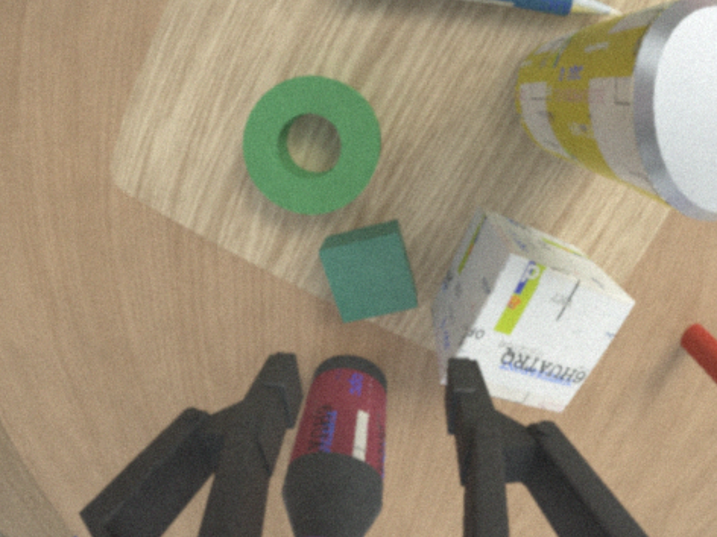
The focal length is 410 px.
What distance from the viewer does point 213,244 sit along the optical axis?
23.6 cm

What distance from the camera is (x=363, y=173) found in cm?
19.0

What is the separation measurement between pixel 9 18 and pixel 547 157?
38.8 cm

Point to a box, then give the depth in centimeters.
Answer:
(524, 311), 15.4 centimeters

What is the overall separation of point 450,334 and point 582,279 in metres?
0.065

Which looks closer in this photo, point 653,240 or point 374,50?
point 374,50

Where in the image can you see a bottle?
(336, 471)

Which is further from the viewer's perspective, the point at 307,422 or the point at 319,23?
the point at 307,422

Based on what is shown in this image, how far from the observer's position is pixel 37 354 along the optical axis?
30.4 centimetres

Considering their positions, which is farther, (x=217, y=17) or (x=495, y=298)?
(x=217, y=17)

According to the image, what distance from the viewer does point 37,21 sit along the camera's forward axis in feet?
0.607

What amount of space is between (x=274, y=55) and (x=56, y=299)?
0.853 ft

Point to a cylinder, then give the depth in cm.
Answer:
(713,357), 19.4 cm

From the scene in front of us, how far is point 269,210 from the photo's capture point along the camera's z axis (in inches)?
8.74

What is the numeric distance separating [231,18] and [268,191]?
0.098 metres

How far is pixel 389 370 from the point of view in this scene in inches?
10.23

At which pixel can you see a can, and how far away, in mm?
[664,103], 72 mm

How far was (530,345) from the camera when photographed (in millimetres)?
160

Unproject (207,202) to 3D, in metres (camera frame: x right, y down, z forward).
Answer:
(-0.089, -0.037, 0.224)

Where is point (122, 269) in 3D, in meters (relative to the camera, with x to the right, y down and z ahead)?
(-0.165, 0.003, 0.251)

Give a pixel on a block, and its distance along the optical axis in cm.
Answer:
[369, 272], 20.6 cm

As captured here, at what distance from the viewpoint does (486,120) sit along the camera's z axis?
0.625 feet
